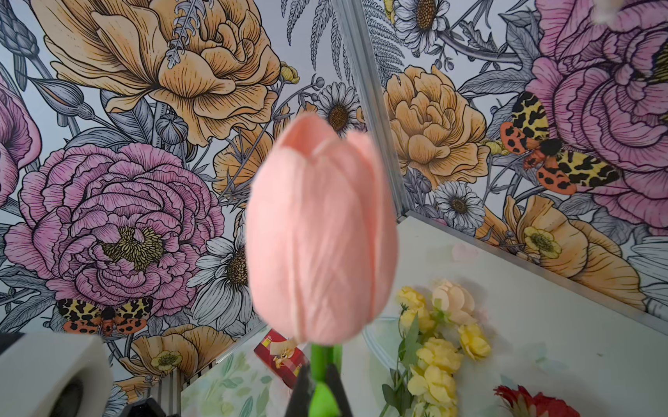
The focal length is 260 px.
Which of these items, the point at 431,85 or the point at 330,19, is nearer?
the point at 431,85

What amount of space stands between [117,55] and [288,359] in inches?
21.44

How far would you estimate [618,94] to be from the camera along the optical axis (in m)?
0.313

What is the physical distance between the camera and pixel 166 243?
504 millimetres

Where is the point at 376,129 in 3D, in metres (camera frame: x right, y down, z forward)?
(0.099, -0.176, 0.656)

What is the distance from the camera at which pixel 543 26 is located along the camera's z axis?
336mm

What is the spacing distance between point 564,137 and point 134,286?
75.3 cm

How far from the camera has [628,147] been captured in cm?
32.6

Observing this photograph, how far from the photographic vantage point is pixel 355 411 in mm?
399

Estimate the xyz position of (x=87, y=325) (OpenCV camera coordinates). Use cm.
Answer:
(-48.8, 21.6, 47.3)

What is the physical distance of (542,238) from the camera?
469 mm

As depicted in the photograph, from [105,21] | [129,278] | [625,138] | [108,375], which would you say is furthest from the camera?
[129,278]

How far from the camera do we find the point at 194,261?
540mm

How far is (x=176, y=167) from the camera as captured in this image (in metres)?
0.478

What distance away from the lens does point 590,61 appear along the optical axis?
319 mm

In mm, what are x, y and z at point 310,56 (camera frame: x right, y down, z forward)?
(-49, -281, 540)

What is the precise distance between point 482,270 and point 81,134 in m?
0.734

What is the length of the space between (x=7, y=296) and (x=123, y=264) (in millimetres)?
170

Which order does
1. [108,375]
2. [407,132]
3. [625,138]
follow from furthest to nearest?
1. [407,132]
2. [625,138]
3. [108,375]

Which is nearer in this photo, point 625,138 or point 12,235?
point 625,138

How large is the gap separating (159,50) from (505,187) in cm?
61.7

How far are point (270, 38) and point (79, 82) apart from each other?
311mm

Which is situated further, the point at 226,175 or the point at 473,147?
the point at 226,175
